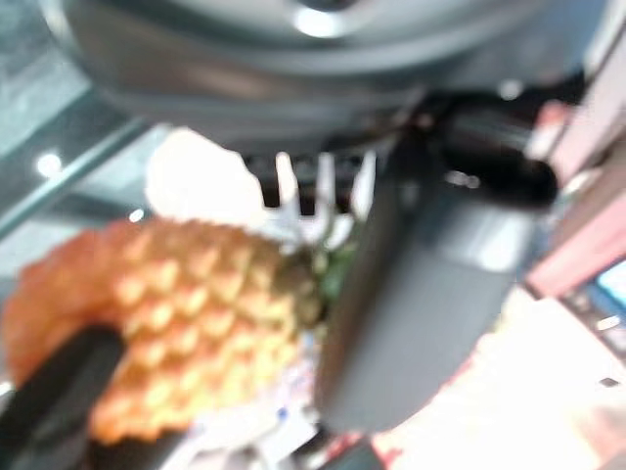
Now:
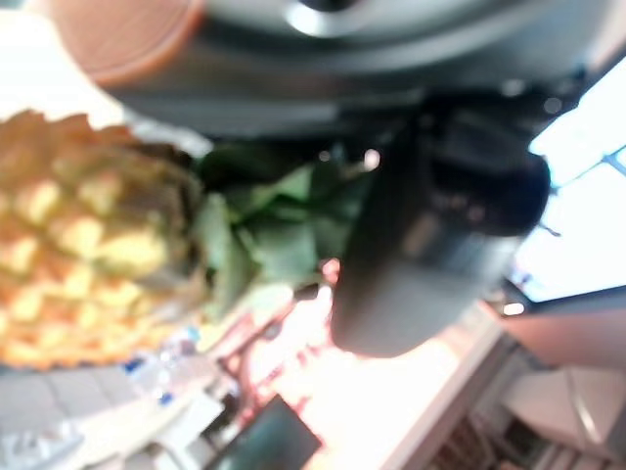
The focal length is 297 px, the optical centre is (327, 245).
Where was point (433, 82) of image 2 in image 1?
on the gripper
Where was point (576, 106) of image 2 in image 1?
on the gripper
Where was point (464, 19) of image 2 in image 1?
on the gripper
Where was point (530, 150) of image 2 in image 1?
on the gripper
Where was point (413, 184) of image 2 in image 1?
on the gripper
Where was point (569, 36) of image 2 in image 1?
on the gripper
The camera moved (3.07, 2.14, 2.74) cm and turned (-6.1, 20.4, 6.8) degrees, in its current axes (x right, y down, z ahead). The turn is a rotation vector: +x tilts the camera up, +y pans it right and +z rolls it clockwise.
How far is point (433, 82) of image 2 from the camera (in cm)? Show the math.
In image 1: it moves with the camera, so can't triangulate
Depth ≈ 5.4 cm
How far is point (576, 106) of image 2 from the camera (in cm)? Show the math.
In image 1: it moves with the camera, so can't triangulate
Depth ≈ 6.0 cm
